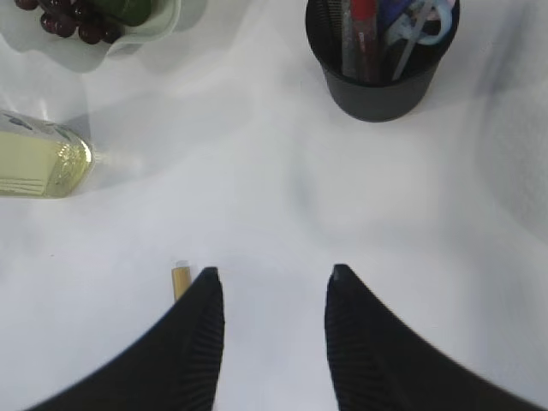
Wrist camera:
distance from camera to the spot at 362,265? Answer: 32.6 centimetres.
distance from camera to the spot at 405,32? Answer: 23.8 centimetres.
distance from camera to the spot at 395,130? Answer: 32.5 centimetres.
distance from camera to the spot at 96,79? Answer: 39.2 centimetres.
distance from camera to the spot at 529,250? Answer: 30.0 centimetres.
distance from camera to the spot at 45,287? Answer: 39.5 centimetres.
Kindly provide the distance between the spot at 248,128 and the spot at 96,79. Answer: 15.7 centimetres.
What's the range from the camera to the spot at 248,128? Answer: 35.3 centimetres.
